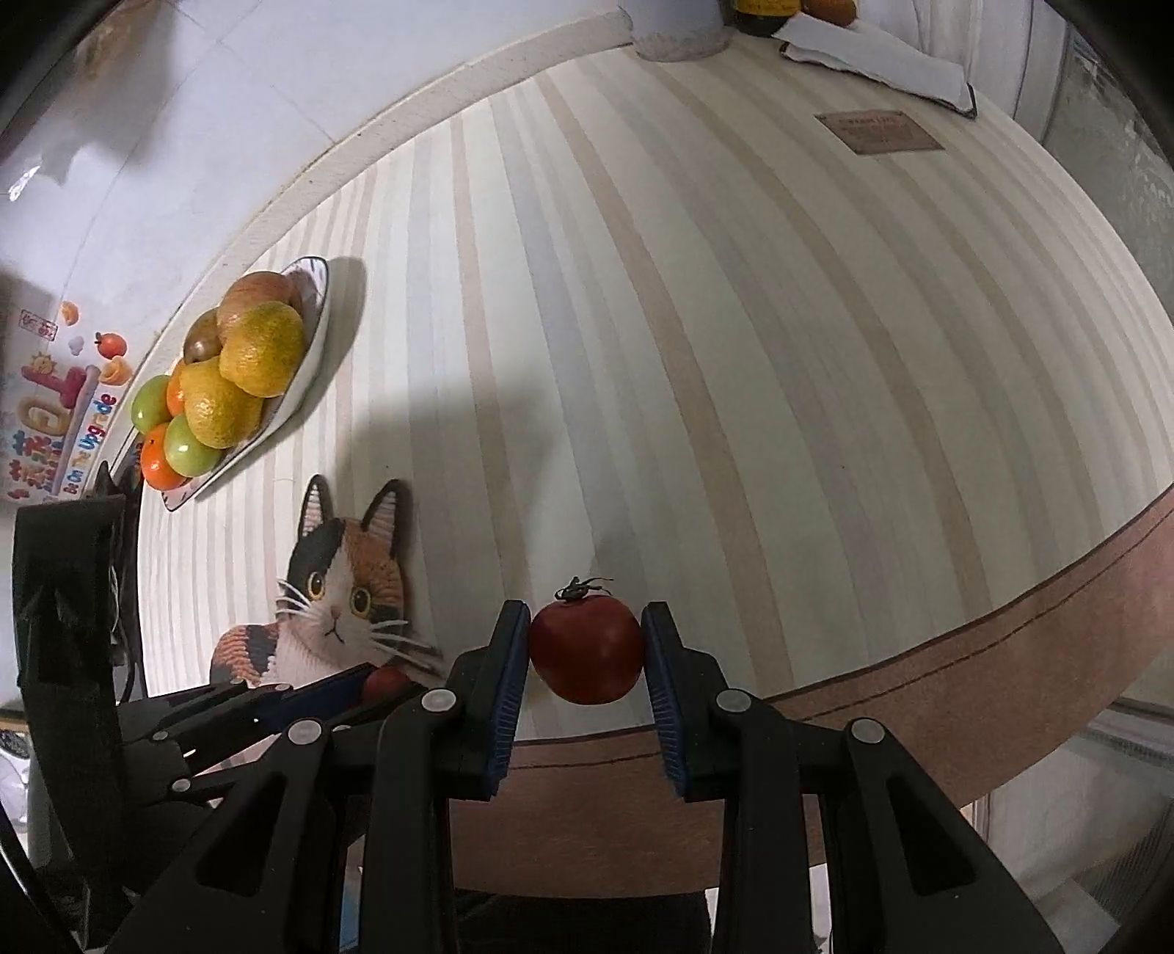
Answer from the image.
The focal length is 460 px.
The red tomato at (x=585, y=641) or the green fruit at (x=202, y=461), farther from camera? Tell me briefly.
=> The green fruit is the more distant one.
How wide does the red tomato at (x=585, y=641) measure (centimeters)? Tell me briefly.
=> Something like 3.1 centimeters.
